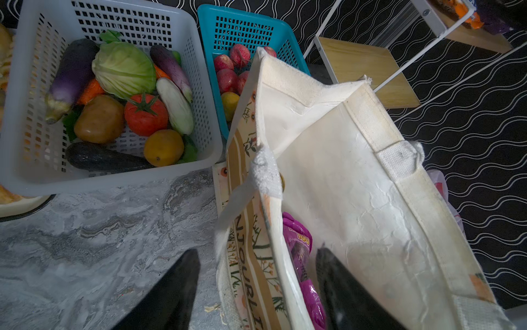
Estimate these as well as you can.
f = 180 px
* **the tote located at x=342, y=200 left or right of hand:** Right.
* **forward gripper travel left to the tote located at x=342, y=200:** 0.173 metres.
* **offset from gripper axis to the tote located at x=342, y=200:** Right by 0.138 metres and down by 0.108 metres.
